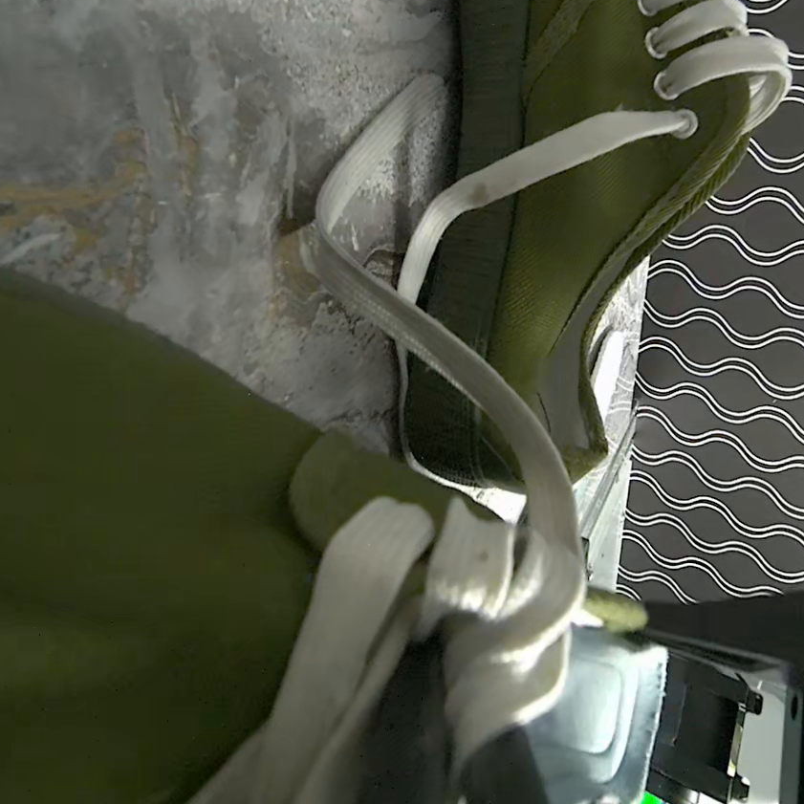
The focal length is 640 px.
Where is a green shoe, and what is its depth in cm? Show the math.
Pixel: (598, 28)
Endpoints: (462, 105), (746, 146)
Span in the image = √((746 - 462)² + (146 - 105)²) = 287 px
Actual span ≈ 8.7 cm
Depth = focal length × actual span / span in the image = 640 × 8.7 / 287 = 19.4 cm
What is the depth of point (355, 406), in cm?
20.7
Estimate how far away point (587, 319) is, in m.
0.22
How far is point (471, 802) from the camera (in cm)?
6.7
